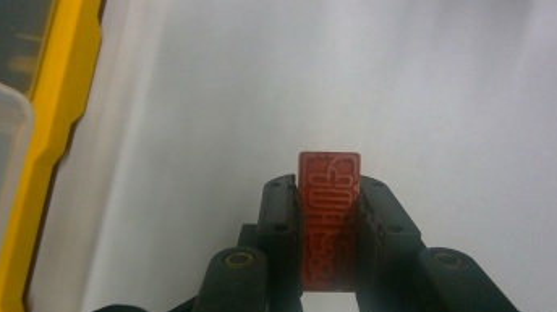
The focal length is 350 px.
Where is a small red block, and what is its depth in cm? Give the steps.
Position in the image: (329, 219)
Opposite edges: (329, 152), (329, 290)
Size in pixels = 290 − 152 = 138 px
Real size ≈ 3.6 cm
Depth = focal length × real size / size in pixels = 350 × 3.6 / 138 = 9.1 cm
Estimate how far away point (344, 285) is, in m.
0.091
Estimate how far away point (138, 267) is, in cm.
20.2
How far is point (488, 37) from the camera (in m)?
0.196
